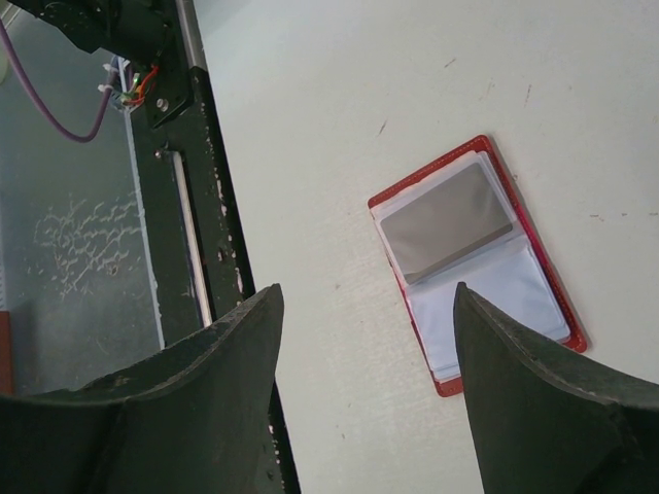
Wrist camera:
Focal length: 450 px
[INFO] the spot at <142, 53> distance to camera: 506 mm.
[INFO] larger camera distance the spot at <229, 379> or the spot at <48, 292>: The spot at <48, 292>.
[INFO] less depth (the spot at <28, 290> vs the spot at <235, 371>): The spot at <235, 371>.
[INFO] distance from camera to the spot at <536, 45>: 292 mm.
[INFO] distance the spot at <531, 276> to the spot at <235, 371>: 230 mm.
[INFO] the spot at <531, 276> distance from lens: 272 mm.
